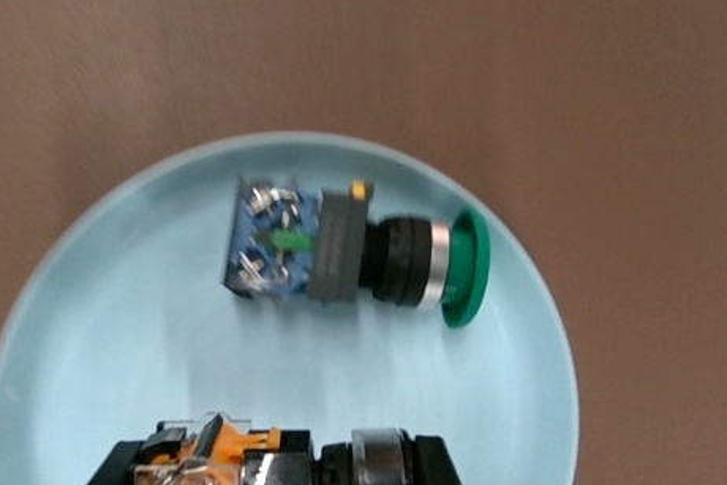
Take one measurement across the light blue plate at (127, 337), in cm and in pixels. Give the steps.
Actual span ≈ 17.4 cm
Opposite edges: (3, 331), (564, 338)
Span in the image = sqrt((564 - 3)^2 + (338 - 331)^2) = 561 px
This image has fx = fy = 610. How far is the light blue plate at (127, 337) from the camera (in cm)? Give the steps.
Distance from the camera = focal length * actual span / span in the image = 610 * 17.4 / 561 = 18.9 cm
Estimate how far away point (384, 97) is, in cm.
21.6
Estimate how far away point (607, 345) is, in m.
0.22
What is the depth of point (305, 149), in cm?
19.5
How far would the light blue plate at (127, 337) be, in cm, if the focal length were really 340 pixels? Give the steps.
Distance from the camera = focal length * actual span / span in the image = 340 * 17.4 / 561 = 10.5 cm
